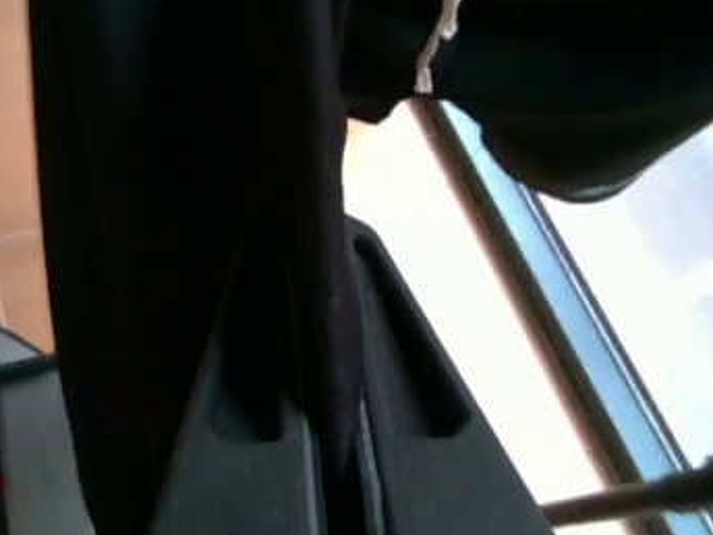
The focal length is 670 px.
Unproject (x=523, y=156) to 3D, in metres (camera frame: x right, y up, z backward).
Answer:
(0.131, 0.090, -0.566)

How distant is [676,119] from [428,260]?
34.91 inches

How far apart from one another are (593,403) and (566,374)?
69 millimetres

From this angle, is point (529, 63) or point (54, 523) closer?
point (529, 63)

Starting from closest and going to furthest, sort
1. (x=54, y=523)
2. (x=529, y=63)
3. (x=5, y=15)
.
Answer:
(x=529, y=63)
(x=54, y=523)
(x=5, y=15)

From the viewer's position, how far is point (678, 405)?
1.330 metres

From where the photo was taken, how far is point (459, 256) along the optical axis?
138.7 centimetres

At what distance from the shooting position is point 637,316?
1393mm

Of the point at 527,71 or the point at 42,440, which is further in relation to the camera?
the point at 42,440

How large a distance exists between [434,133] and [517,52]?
3.420 ft

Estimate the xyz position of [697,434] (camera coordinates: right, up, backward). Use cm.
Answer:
(60.4, -30.1, -130.8)

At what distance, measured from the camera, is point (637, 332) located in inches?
54.68

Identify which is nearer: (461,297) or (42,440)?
(42,440)

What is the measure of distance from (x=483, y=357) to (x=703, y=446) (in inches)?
16.11

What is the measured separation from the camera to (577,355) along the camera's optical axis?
4.328 feet

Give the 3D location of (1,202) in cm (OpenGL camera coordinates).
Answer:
(-65.6, 12.1, -114.9)

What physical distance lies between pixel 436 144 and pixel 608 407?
63.2 cm

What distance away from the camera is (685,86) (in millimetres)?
461

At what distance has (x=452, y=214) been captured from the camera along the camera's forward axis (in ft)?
4.688

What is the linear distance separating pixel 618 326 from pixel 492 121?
976 mm

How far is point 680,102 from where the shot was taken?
470 mm

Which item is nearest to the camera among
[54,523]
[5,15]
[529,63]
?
[529,63]

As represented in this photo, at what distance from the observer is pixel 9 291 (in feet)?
3.582
